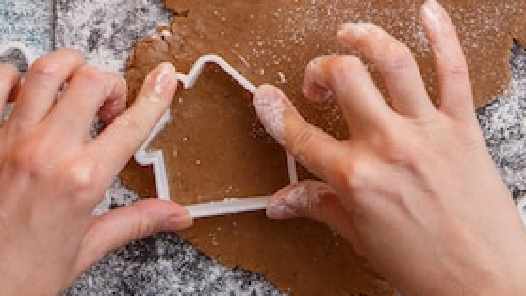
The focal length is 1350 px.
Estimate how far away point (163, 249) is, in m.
0.817
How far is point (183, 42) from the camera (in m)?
0.814
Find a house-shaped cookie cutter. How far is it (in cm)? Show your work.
Location: (161, 159)
Edges: (195, 61), (215, 213)
Size in the image = sqrt((215 - 195)^2 + (213 - 61)^2) = 153 px
Actual size: about 9.1 cm
Depth = focal length * actual size / size in the image = 1350 * 9.1 / 153 = 80.3 cm
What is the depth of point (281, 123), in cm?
77.3
